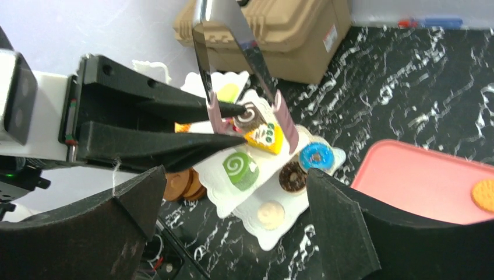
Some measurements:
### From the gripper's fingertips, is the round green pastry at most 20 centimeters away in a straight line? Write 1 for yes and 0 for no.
0

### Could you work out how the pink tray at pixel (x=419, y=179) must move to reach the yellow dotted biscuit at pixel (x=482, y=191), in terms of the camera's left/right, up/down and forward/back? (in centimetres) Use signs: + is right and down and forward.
5.4, 0.9, -5.5

